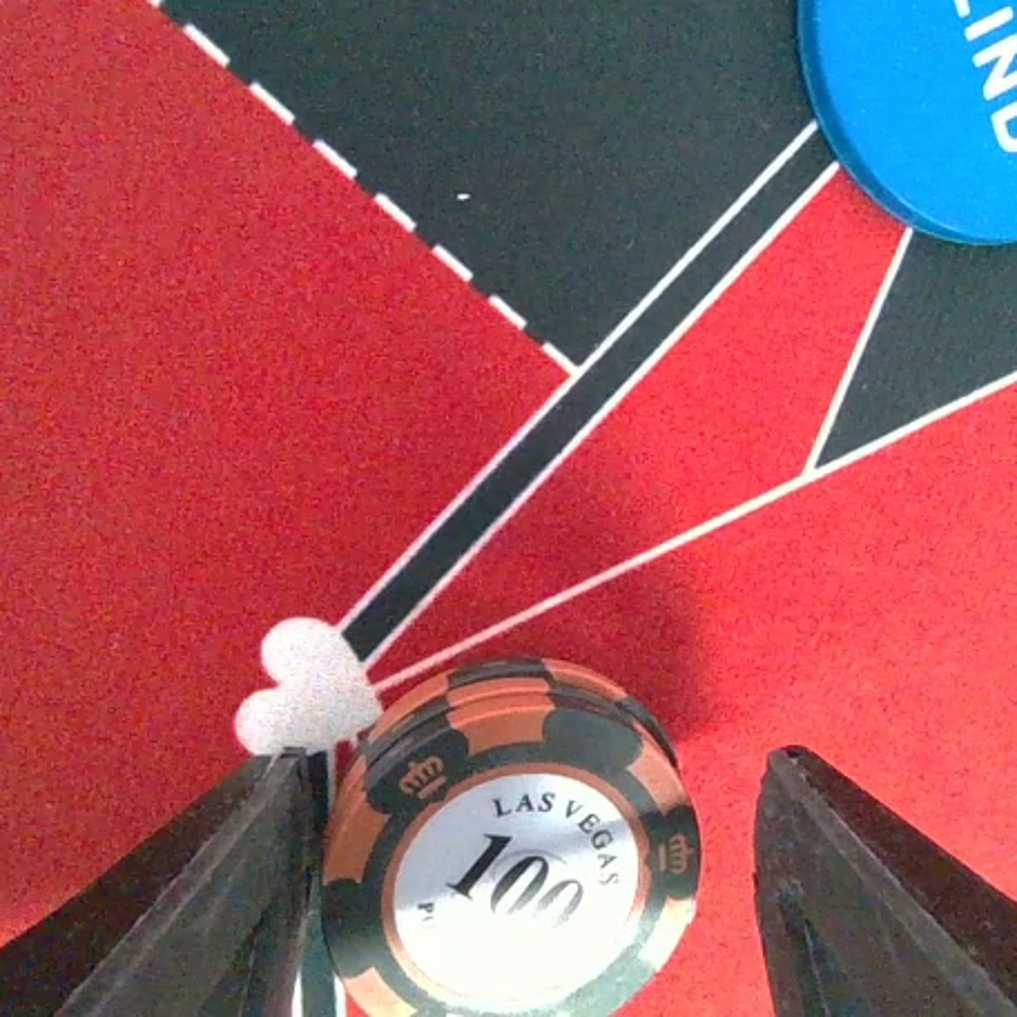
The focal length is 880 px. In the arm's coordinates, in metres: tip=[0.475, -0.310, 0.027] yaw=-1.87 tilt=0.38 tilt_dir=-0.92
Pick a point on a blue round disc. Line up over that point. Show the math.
Blue round disc: pixel (995, 85)
Going straight down, the gripper lands at: (530, 804)
Error right in the picture ≈ 0.054 m
Error up in the picture ≈ 0.077 m
Picture right, in the arm's axes = (cos(yaw), sin(yaw)) = (cos(-1.87), sin(-1.87)) = (-0.295, -0.956)
Picture up, in the arm's axes = (-sin(yaw), cos(yaw)) = (0.956, -0.295)
Move = error right × picture right + error up × picture up = 0.054 × (-0.295, -0.956) + 0.077 × (0.956, -0.295) = (0.058, -0.074) m
New position = tip + move = (0.475, -0.310) + (0.058, -0.074) = (0.533, -0.384) m
Distance to move = √(0.058² + (-0.074)²) = 0.094 m
Lined up before the move (within 0.02 m)? 0.094 ≥ 0.02, so no
